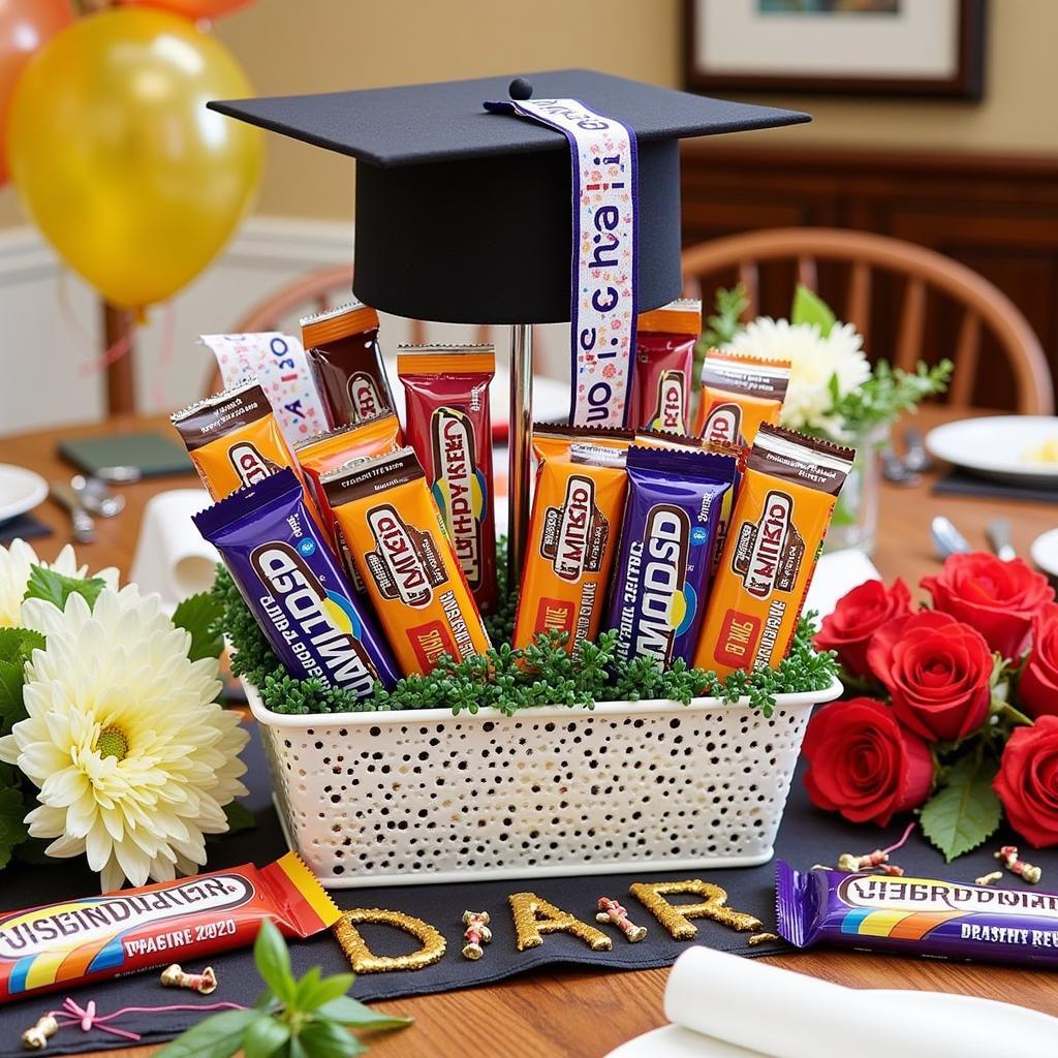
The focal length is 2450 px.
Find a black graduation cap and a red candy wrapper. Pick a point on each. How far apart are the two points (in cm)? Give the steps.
Black graduation cap: pixel (493, 188), depth ~ 124.9 cm
Red candy wrapper: pixel (456, 448), depth ~ 131.0 cm
Offset across the image ~ 13.2 cm
Depth offset = 131.0 - 124.9 = 6.1 cm
Straight-line distance = sqrt(offset across the image**2 + depth offset**2) = sqrt(13.2**2 + 6.1**2) = 14.5 cm
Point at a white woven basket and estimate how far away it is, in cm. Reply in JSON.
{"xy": [534, 788], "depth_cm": 128.2}
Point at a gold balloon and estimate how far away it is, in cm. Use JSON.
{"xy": [132, 151], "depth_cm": 224.6}
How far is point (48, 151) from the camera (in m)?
2.271
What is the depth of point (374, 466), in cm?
123.9
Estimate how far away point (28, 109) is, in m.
2.298
